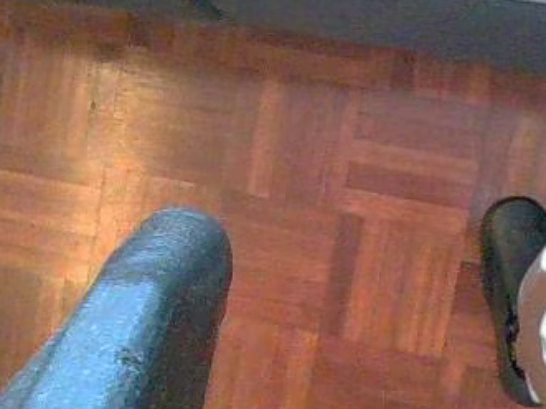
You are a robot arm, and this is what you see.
is point (469, 119) more distant from the lens than point (83, 221)
A. Yes
B. No
Answer:
B
Please tell me the depth of point (507, 162) as seen from the camera.
A. 0.64 m
B. 1.11 m
C. 0.36 m
D. 0.21 m
Answer:
A
I want to know how far point (279, 96) is from the camera.
A. 0.17 m
B. 0.27 m
C. 0.69 m
D. 0.43 m
Answer:
C
Roughly how far is point (33, 187) from point (310, 73) in the actual scene?
A. 0.50 m
B. 0.33 m
Answer:
B
How far does the camera sit from point (400, 137)?
A. 0.66 m
B. 1.22 m
Answer:
A
What's the depth to point (33, 187)?
A. 1.57 m
B. 0.76 m
Answer:
B
